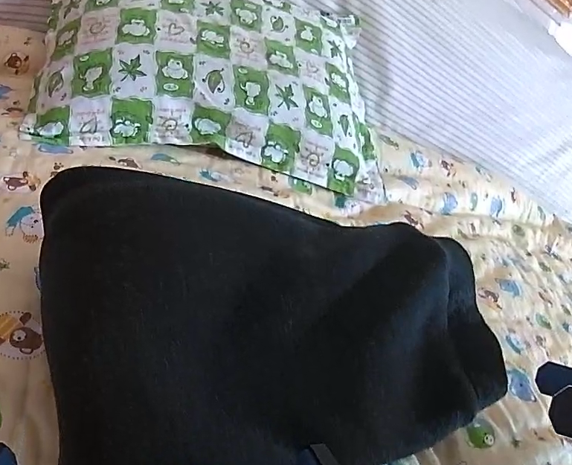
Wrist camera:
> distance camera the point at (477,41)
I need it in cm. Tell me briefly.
Seen from the camera, the point at (477,41) lies at a depth of 60.5 centimeters.
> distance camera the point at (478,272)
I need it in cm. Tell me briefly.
Seen from the camera, the point at (478,272) lies at a depth of 45.0 centimeters.
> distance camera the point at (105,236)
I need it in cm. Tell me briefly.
Seen from the camera, the point at (105,236) lies at a depth of 16.7 centimeters.
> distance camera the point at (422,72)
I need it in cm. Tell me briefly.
Seen from the camera, the point at (422,72) lies at a depth of 59.7 centimeters.
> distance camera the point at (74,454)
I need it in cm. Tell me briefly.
Seen from the camera, the point at (74,454) lies at a depth of 11.0 centimeters.
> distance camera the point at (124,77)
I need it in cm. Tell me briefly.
Seen from the camera, the point at (124,77) lies at a depth of 36.8 centimeters.
